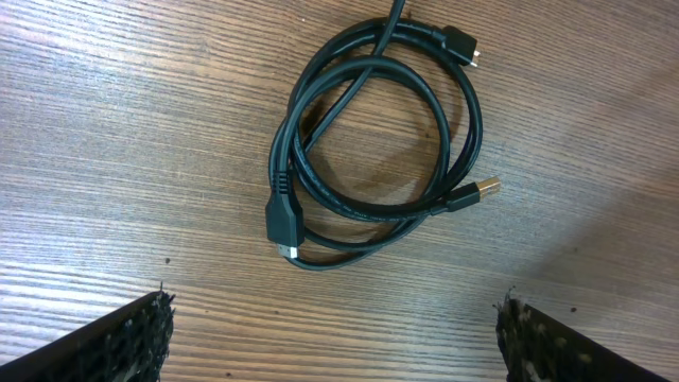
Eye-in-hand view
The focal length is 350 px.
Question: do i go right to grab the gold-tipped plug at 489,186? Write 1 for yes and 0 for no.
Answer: 1

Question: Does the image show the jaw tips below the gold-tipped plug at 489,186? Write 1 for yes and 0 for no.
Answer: 1

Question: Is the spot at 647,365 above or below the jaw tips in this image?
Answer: below

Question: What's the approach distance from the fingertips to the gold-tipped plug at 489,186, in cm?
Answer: 10.2 centimeters

